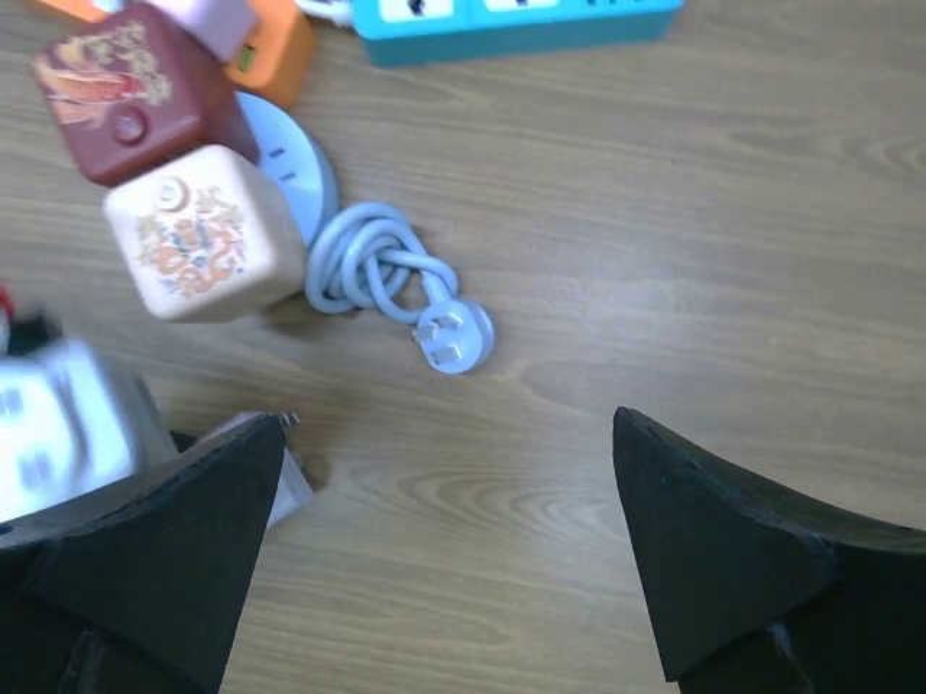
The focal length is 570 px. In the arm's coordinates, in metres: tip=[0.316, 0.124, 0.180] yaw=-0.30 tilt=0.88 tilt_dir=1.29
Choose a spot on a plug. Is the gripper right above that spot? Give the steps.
Plug: pixel (455, 333)
Spot straight below the gripper: (464, 387)
Gap right in the image ≈ -0.003 m
Gap up in the image ≈ 0.028 m
Image right, in the arm's axes = (cos(yaw), sin(yaw)) = (cos(-0.30), sin(-0.30)) = (0.955, -0.296)
Image up, in the arm's axes = (-sin(yaw), cos(yaw)) = (0.296, 0.955)
Move = gap right × image right + gap up × image up = -0.003 × (0.955, -0.296) + 0.028 × (0.296, 0.955) = (0.005, 0.028) m
Goal = tip + move = (0.316, 0.124) + (0.005, 0.028) = (0.321, 0.152) m
Distance to move = √(0.005² + 0.028²) = 0.028 m
Lined up (within 0.02 m)? 0.028 ≥ 0.02, so no
